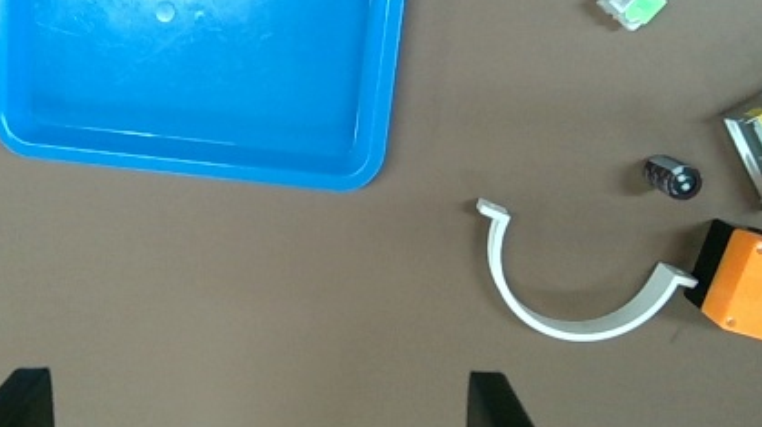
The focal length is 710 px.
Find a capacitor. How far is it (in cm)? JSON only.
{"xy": [675, 178], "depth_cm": 56.2}
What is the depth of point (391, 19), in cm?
57.1
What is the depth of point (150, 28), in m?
0.60
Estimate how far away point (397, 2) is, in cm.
56.8
